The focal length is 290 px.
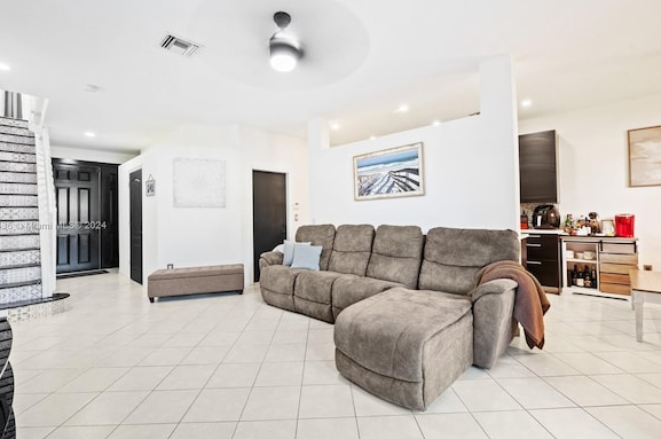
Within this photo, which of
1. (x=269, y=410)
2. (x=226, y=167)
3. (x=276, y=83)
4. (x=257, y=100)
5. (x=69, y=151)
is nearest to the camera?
(x=269, y=410)

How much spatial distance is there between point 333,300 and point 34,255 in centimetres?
399

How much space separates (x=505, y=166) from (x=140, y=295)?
535 centimetres

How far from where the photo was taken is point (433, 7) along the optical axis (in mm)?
2312

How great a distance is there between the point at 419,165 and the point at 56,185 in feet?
23.6

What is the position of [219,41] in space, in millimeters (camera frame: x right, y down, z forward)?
(-984, -1567, 2583)

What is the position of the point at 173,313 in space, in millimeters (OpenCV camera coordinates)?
(-1974, 1186, 3579)

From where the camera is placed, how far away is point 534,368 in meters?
2.16

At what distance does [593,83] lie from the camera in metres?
3.62

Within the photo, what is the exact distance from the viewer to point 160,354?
2455mm

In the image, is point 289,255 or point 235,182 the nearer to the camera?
point 289,255

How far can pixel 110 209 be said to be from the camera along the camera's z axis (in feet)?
21.7

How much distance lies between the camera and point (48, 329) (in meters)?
3.04

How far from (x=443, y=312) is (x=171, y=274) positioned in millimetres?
3753

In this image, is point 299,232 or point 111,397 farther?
point 299,232

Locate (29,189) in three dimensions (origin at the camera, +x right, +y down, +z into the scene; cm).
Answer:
(-420, -41, 398)

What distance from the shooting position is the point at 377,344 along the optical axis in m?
1.77

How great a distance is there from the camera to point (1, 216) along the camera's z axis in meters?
3.65

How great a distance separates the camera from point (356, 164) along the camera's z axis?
14.3 feet

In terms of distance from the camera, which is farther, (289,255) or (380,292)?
(289,255)

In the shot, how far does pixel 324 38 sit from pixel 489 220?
244 centimetres

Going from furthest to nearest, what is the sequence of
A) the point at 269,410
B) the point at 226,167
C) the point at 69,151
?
the point at 69,151, the point at 226,167, the point at 269,410

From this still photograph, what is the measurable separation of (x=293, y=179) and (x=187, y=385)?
4.41 metres
